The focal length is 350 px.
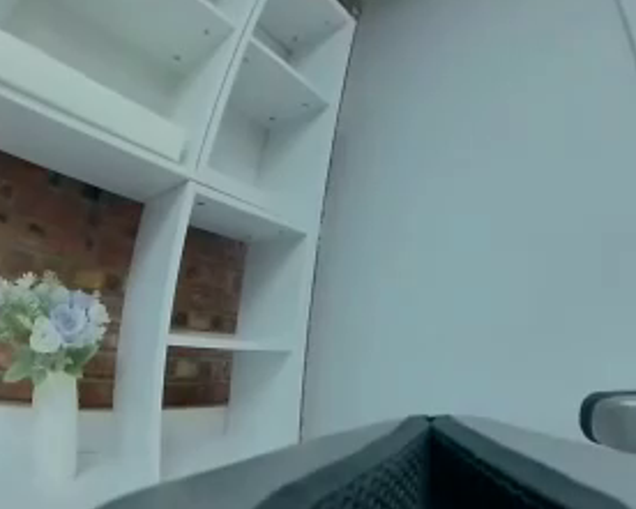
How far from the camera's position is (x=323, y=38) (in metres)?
0.98

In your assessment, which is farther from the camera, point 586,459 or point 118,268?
point 118,268

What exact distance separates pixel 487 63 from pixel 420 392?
3.450 feet

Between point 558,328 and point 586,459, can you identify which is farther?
point 558,328

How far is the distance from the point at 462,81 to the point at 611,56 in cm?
48.2

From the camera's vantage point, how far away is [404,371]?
0.91m

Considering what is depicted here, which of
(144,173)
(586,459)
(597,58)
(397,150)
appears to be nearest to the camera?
(586,459)

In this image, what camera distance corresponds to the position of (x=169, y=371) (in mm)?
842

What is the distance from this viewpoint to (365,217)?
1.14 m

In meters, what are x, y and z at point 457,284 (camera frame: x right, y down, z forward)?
(0.363, 0.082, 0.863)

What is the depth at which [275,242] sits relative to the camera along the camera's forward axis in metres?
0.84

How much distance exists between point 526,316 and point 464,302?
6.60 inches

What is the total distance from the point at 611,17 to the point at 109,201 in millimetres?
1469

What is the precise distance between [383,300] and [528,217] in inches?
18.81

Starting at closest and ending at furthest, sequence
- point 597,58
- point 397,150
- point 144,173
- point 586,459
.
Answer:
point 586,459
point 144,173
point 597,58
point 397,150

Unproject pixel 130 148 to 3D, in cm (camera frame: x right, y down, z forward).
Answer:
(-28.9, -15.5, 51.6)

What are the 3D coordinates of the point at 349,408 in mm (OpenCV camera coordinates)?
(78, 466, 1008)

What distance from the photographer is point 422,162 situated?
1036mm

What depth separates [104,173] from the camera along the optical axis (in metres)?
0.62

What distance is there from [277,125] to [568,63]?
2.877ft

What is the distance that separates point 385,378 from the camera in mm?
944

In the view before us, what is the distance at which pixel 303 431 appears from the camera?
111.2cm
